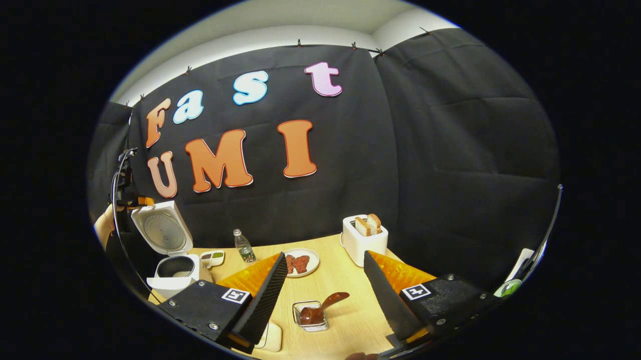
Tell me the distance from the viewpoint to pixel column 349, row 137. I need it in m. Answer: Somewhere near 0.749 m.
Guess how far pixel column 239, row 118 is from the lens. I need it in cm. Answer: I'd estimate 62.6 cm.
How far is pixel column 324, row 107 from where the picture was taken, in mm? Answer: Roughly 701 mm.
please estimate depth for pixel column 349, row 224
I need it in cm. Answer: 54.4 cm from the camera.
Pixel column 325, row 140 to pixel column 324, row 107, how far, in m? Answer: About 0.193 m apart.
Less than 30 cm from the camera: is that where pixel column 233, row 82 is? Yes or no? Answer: No
